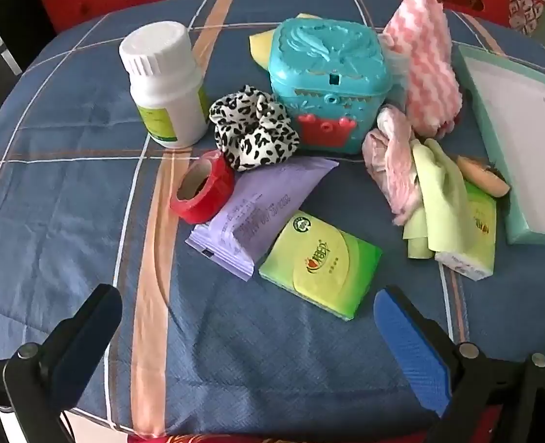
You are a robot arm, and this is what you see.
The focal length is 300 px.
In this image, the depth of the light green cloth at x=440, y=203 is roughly 15 cm.
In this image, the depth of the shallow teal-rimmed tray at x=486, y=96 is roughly 26 cm.
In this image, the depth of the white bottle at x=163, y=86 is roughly 18 cm.
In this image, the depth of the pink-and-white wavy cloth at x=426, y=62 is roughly 21 cm.
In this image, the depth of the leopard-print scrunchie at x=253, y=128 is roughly 19 cm.
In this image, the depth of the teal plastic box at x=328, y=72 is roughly 16 cm.
